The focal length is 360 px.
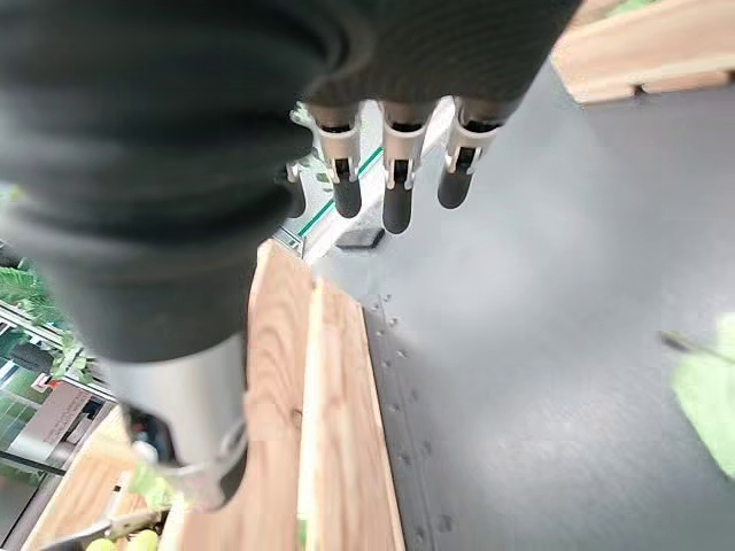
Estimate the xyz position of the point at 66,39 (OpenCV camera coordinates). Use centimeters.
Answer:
(-2.9, -2.6, 3.6)

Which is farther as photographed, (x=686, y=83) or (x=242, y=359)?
(x=686, y=83)

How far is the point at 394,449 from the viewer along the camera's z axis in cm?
27.3

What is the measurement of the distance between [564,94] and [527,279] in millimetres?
261

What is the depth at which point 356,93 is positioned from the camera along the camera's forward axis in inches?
3.20

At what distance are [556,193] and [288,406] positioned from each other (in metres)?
0.281

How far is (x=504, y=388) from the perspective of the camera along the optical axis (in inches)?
9.25

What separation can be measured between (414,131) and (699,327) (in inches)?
6.61

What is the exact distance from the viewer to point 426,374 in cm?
29.8

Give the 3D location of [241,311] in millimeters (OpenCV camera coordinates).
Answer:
(-19, 3, 63)

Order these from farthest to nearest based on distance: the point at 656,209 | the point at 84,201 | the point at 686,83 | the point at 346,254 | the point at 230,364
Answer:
the point at 346,254, the point at 686,83, the point at 656,209, the point at 230,364, the point at 84,201

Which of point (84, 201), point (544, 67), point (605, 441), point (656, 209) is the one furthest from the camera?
point (544, 67)

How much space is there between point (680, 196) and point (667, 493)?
177 mm

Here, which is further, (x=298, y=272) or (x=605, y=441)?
(x=298, y=272)

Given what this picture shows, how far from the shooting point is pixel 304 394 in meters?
0.252

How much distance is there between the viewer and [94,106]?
4.0 cm

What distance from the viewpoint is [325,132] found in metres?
0.134

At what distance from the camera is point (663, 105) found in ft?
0.916

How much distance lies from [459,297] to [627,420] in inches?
6.57

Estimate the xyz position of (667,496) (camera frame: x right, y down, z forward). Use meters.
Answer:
(0.129, 0.082, 0.146)

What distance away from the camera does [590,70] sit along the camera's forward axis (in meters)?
0.324

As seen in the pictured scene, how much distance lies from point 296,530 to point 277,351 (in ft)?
0.370

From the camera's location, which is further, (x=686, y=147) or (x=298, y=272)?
(x=298, y=272)
